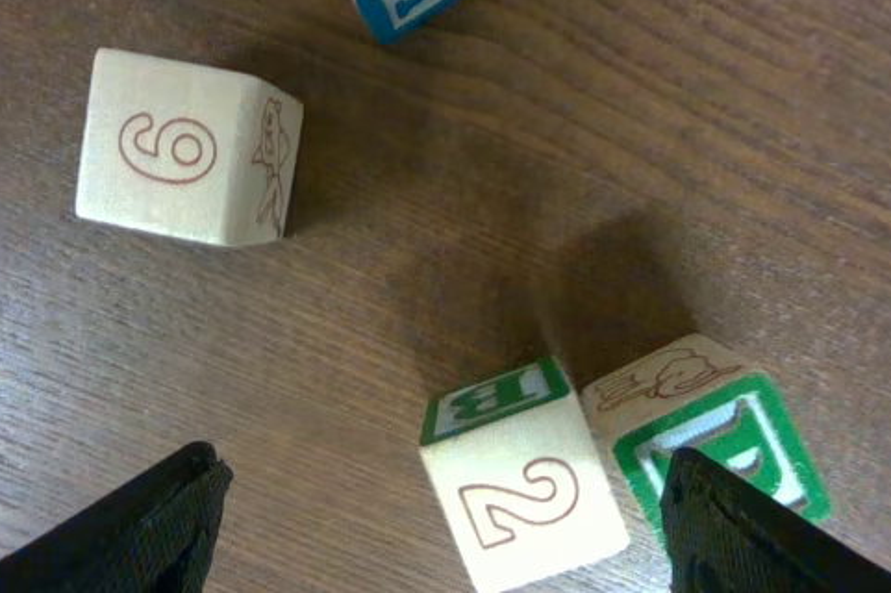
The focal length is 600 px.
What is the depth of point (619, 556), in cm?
13.9
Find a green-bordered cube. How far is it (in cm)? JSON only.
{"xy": [508, 451], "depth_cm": 10.6}
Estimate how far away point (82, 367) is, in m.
0.144
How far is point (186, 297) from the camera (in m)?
0.141
